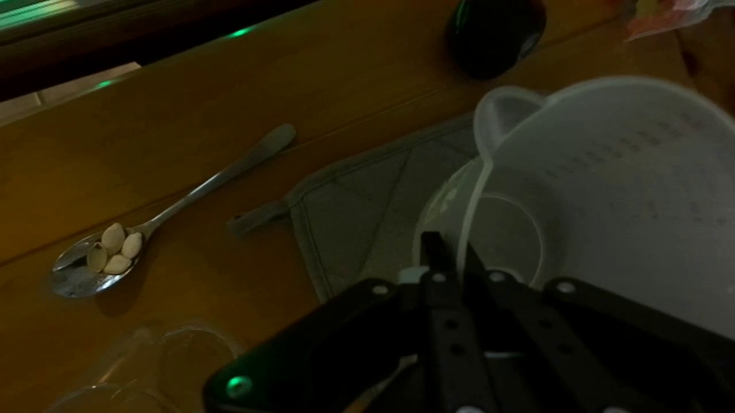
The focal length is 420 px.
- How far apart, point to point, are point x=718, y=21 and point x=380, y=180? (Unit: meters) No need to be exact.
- Roughly 0.27 m in a straight line.
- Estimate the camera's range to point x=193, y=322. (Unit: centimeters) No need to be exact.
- 28 cm or so.
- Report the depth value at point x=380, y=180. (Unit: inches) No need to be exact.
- Maybe 11 in.
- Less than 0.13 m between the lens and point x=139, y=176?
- Nope
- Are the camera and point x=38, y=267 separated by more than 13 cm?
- Yep
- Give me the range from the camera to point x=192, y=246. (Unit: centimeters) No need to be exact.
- Roughly 28 cm.
